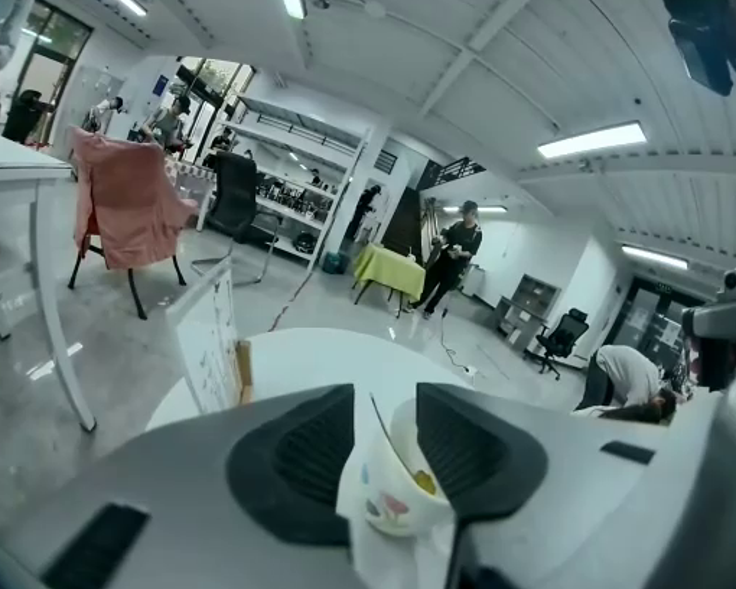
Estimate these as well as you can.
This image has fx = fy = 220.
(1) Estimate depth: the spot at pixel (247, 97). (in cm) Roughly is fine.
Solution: 194 centimetres
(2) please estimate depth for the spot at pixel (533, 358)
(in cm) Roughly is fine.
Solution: 306 centimetres
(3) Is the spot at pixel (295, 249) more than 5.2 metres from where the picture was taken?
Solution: No
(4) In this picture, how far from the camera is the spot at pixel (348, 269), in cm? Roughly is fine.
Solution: 340 centimetres
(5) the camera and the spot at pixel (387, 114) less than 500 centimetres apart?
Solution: Yes
